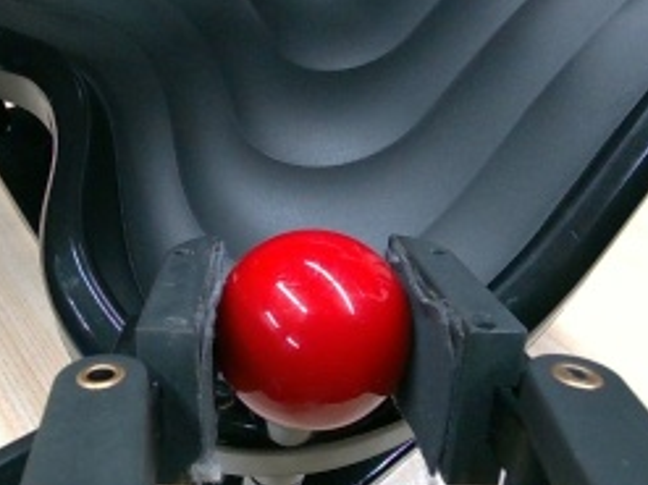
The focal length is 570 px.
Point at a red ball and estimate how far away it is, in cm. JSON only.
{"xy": [313, 326], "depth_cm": 8.1}
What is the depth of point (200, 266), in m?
0.091
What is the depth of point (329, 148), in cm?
16.7
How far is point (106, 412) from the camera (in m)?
0.062
